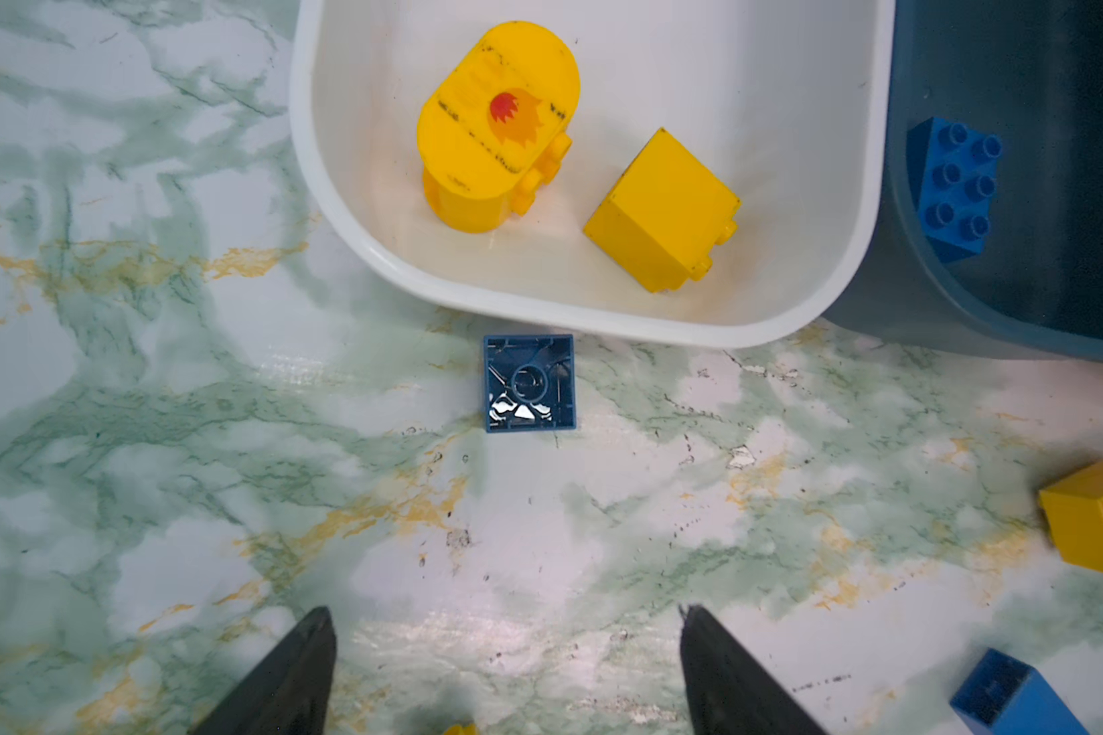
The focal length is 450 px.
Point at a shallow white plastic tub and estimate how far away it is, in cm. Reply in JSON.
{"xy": [761, 79], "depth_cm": 18.2}
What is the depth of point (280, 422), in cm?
16.9
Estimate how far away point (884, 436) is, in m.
0.200
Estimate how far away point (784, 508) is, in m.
0.192
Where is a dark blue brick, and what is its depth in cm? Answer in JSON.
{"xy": [953, 154], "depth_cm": 18.8}
